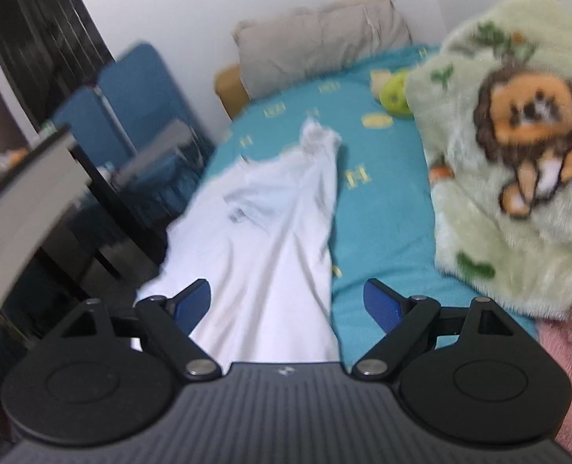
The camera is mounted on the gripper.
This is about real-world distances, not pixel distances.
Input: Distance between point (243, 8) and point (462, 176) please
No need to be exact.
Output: The 3D distance between point (243, 8) and point (462, 176) comes to 115 centimeters.
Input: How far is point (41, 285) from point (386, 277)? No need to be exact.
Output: A straight line from point (41, 285) to point (386, 277) would be 161 centimeters long.
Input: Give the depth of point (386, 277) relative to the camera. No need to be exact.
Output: The depth of point (386, 277) is 30 centimeters.
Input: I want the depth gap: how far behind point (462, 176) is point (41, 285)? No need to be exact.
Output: Along the optical axis, point (41, 285) is offset behind point (462, 176) by 78 centimeters.
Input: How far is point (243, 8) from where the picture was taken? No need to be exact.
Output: The z-distance from the camera to point (243, 8) is 95 centimeters.
